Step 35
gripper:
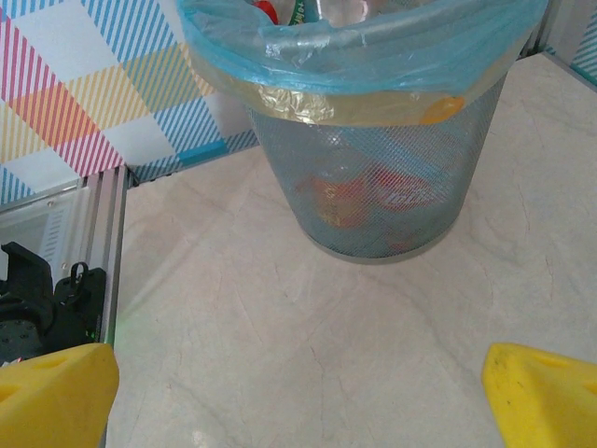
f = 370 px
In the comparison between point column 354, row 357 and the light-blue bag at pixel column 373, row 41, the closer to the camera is the light-blue bag at pixel column 373, row 41.
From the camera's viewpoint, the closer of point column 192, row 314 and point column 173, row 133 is point column 192, row 314.
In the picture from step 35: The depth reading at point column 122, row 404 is 389 mm.
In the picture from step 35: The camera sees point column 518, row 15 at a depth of 202 mm.
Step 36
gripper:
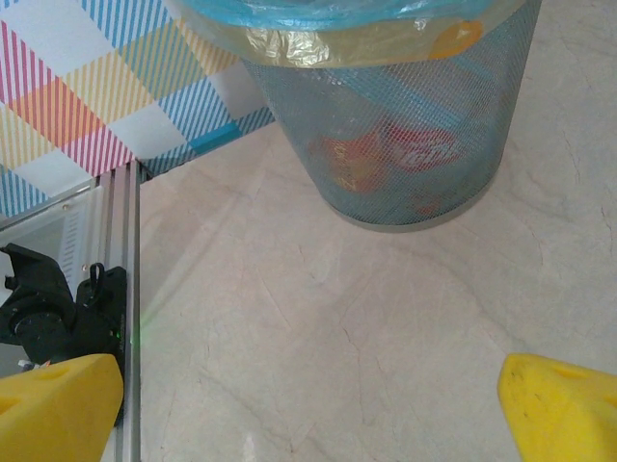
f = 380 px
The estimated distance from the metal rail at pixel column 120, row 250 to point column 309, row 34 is 434 mm.
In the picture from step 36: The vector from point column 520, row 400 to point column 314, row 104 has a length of 228 mm.
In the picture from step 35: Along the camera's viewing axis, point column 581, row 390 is 66 mm out.
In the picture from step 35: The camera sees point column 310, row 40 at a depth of 199 mm.
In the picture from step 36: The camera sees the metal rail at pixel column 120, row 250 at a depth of 523 mm.
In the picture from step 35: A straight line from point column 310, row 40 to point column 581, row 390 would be 192 mm long.
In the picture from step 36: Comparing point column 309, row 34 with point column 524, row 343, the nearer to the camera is point column 309, row 34.
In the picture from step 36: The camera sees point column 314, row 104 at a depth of 268 mm.
